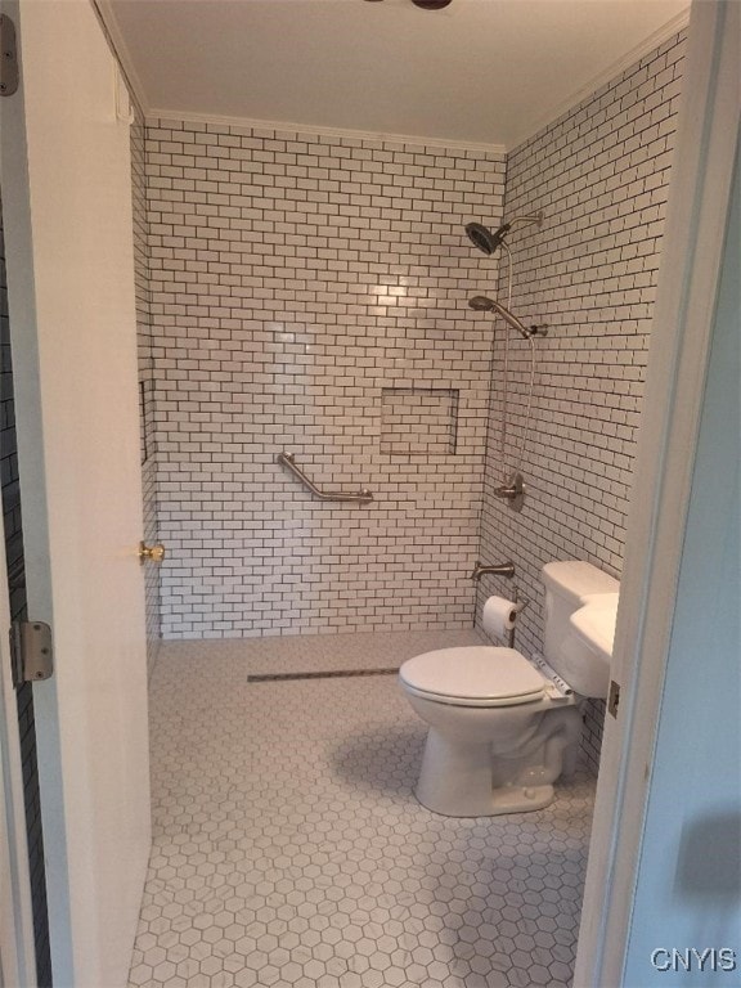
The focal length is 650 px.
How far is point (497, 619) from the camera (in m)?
2.453
